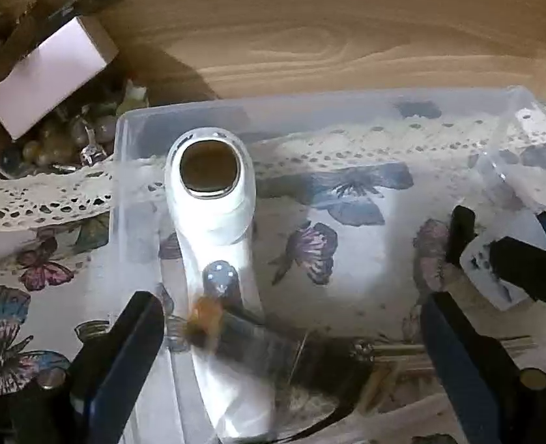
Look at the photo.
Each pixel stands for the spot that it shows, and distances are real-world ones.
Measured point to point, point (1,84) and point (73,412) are 18.5cm apart.
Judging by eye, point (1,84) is 17.1cm from the camera.
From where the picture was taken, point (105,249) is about 21.2cm away.
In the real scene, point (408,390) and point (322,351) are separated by 4.7cm, point to point.
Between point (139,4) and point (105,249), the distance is 16.1cm.
